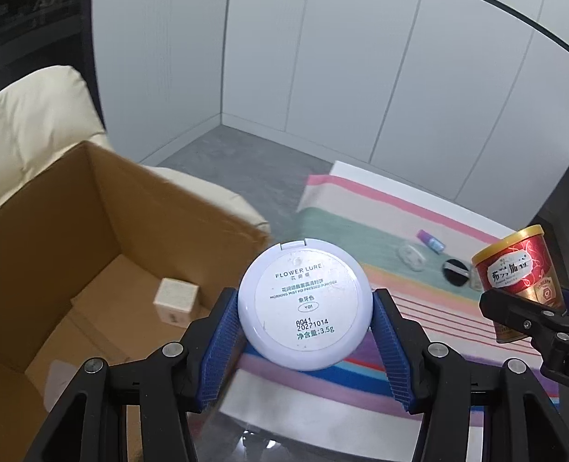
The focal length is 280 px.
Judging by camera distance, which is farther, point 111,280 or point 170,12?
point 170,12

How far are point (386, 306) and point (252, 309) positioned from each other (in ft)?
0.173

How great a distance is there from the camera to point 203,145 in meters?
1.422

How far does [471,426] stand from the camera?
0.826 feet

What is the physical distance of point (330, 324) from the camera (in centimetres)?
10.6

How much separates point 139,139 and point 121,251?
0.877m

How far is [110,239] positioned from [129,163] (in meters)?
0.192

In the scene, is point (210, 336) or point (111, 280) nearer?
point (210, 336)

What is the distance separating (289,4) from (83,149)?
1.164 m

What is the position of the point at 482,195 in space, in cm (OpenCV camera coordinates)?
(93.7, -16.6, 110.3)

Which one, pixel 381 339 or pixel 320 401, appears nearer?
pixel 381 339

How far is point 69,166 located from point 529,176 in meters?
1.518

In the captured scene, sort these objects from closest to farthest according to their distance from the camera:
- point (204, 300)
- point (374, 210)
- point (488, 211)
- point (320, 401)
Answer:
point (320, 401) < point (204, 300) < point (374, 210) < point (488, 211)

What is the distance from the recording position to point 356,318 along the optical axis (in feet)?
0.349

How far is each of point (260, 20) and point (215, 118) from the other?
636 mm

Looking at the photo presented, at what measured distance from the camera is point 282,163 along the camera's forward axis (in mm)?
1377

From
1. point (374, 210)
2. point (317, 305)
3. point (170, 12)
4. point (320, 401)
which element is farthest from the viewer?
point (170, 12)

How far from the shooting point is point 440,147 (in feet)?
3.555

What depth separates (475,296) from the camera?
40.1cm

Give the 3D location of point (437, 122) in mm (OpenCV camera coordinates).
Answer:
(650, -463, 1018)

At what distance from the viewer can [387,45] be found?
2.991 ft

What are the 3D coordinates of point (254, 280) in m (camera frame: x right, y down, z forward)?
(-0.012, 0.020, 0.115)

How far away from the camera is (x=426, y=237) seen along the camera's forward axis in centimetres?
46.8
